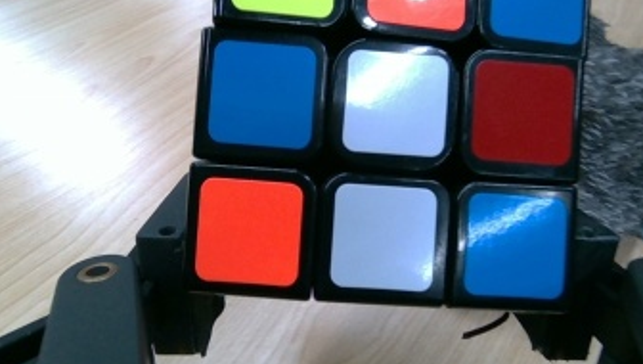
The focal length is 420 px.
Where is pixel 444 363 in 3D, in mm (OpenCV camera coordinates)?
(42, 62, 141)

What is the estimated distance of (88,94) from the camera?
0.260m

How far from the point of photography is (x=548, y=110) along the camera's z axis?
57 mm

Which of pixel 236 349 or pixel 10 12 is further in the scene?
pixel 10 12

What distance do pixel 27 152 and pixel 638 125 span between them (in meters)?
0.288

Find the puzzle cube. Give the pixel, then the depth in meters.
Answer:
(385,129), 0.057 meters

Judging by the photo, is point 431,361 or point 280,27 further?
point 431,361

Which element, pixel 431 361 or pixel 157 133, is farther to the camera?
pixel 157 133

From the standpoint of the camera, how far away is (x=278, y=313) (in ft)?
0.509

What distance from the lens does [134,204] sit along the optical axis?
0.195 meters

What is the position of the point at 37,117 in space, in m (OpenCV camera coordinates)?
(-0.172, -0.039, 0.246)

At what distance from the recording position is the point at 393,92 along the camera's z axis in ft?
0.186

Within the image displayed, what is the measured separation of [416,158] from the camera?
0.057 meters

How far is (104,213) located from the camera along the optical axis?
0.192 meters

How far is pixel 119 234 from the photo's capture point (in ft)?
0.600

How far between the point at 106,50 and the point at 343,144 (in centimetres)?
30.2
